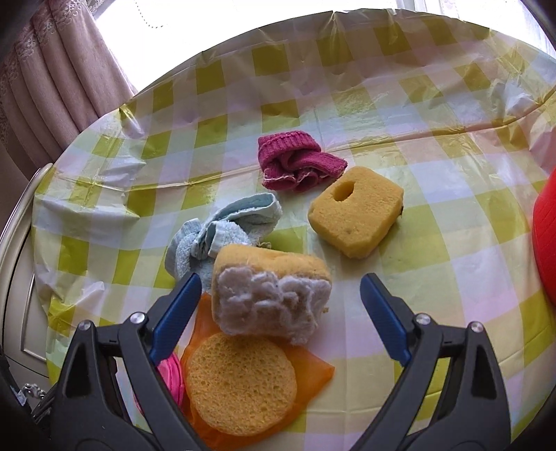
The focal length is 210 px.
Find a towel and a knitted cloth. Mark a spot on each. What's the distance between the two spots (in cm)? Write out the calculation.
Towel: at (222, 232), depth ≈ 12.9 cm
Knitted cloth: at (299, 161), depth ≈ 20.1 cm
Difference across the image ≈ 8.3 cm
Depth difference = 20.1 − 12.9 = 7.2 cm
Distance = √(difference across the image² + depth difference²) = √(8.3² + 7.2²) = 11.0 cm
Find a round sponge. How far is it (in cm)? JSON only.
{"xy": [242, 383], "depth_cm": 10.0}
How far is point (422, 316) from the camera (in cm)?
6.6
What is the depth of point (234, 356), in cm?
11.5
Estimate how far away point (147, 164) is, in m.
0.307
